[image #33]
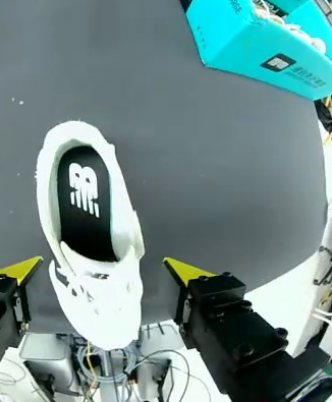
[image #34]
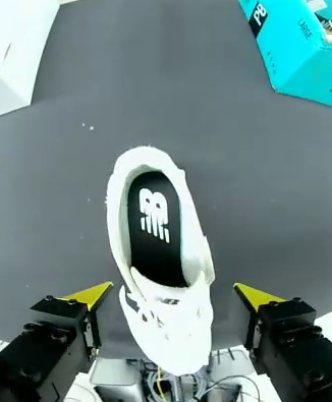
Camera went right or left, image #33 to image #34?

left

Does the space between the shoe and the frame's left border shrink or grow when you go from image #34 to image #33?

shrink

